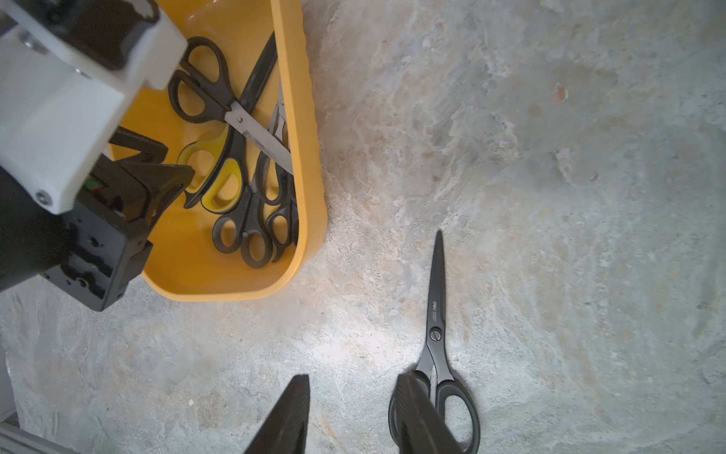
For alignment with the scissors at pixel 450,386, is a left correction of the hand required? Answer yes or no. no
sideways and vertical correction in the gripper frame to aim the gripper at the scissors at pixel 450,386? 77 millimeters right, 100 millimeters down
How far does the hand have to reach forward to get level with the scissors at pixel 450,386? 70 millimeters
